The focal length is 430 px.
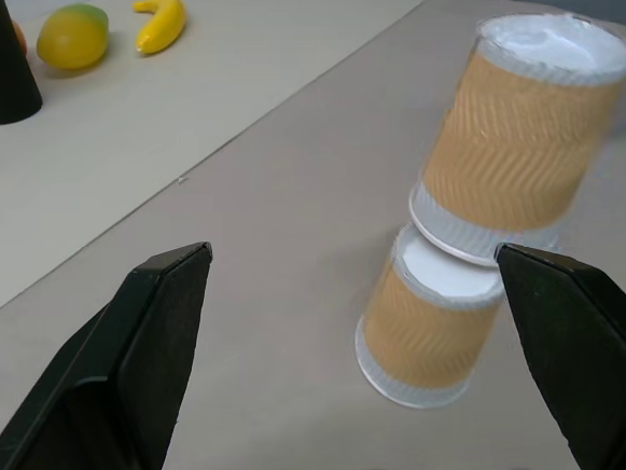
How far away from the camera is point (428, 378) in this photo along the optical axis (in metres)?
0.211

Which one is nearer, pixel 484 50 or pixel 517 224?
pixel 484 50

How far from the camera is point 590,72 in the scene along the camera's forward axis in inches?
5.14

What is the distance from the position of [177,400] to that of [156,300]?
22 mm

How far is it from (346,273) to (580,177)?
0.505 ft

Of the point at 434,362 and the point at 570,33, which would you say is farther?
the point at 434,362

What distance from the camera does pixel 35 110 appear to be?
16.14 inches

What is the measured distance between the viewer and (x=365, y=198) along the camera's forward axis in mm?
334

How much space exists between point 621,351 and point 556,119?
10.0 centimetres

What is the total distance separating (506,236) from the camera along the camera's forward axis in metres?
0.171

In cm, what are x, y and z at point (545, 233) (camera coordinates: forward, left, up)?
(17.1, -9.4, 0.1)

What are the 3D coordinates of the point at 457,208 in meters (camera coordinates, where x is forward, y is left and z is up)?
(0.173, -0.059, 0.011)

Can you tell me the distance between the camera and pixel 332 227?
12.24 inches

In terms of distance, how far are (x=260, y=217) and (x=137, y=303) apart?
249 millimetres

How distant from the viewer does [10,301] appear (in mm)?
266

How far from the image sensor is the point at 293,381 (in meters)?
0.230

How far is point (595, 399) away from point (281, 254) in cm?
23.3

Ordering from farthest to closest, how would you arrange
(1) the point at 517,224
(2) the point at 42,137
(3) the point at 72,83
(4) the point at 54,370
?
(3) the point at 72,83 → (2) the point at 42,137 → (1) the point at 517,224 → (4) the point at 54,370

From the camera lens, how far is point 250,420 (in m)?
0.216

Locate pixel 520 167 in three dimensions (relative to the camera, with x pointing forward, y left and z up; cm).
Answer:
(15.0, -7.4, 2.4)

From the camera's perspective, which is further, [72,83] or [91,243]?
[72,83]

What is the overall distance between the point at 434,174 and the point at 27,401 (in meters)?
0.158

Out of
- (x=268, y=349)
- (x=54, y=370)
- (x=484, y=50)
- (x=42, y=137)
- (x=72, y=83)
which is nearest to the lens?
(x=54, y=370)
